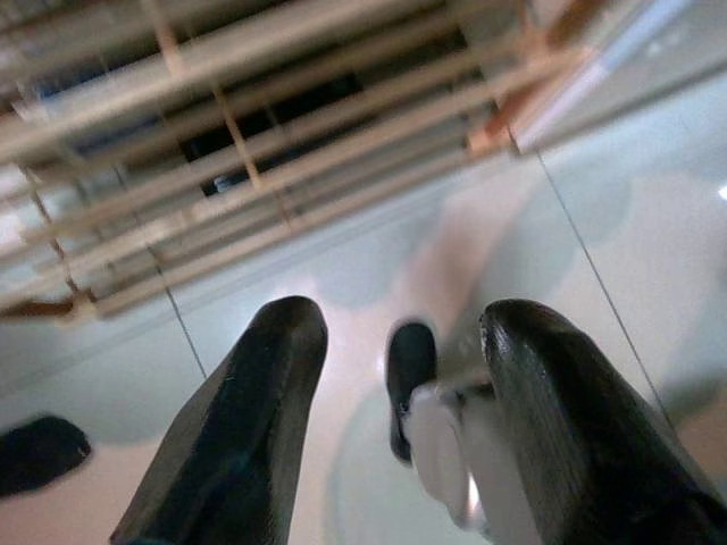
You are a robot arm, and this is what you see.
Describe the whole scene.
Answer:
A dark two-fingered gripper is open above a glossy, pale tiled floor with thin dark seams. Between its fingers are a dark, elongated object and a whitish object, both blurry. A slatted rack in a light wood colour stands along the top of the view, with some dark items behind or on it.
Distance from the pale tiled floor at <341, 285> to point <341, 199>? Tell me briefly.
Answer:
Close to 4.7 in.
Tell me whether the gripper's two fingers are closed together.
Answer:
No, the two fingers are apart.
Along the viewing direction, how far away is point <267, 379>? Answer in a sentence.
Answer:
The camera is 2.7 in from point <267, 379>.
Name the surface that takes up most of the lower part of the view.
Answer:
A shiny, pale tiled floor.
